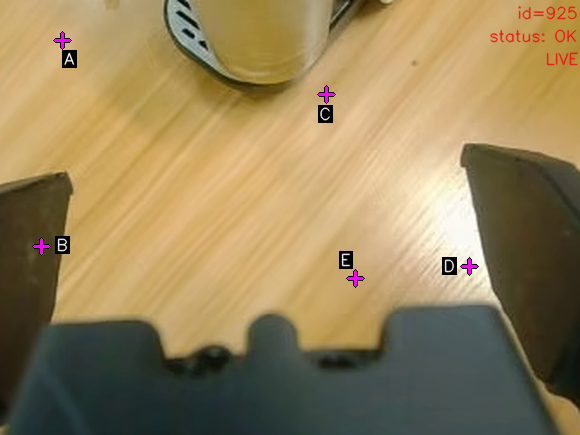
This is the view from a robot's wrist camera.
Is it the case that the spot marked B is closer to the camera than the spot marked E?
Yes.

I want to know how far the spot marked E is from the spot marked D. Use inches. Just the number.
2.3

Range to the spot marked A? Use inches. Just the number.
11.4

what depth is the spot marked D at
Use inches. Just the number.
10.4

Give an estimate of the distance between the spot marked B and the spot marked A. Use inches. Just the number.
9.0

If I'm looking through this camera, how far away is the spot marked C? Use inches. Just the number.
11.1

